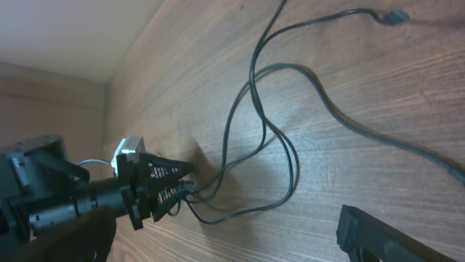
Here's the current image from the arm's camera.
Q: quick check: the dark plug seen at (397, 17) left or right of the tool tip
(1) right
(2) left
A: 1
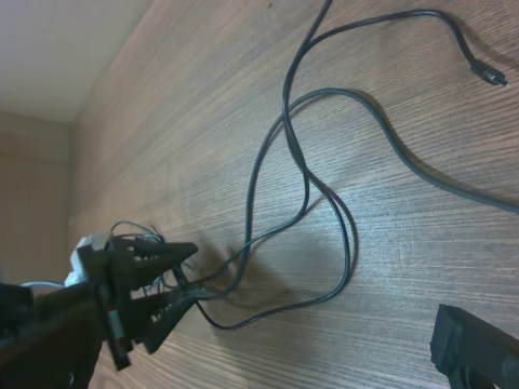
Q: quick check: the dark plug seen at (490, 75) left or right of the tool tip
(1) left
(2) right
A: 2
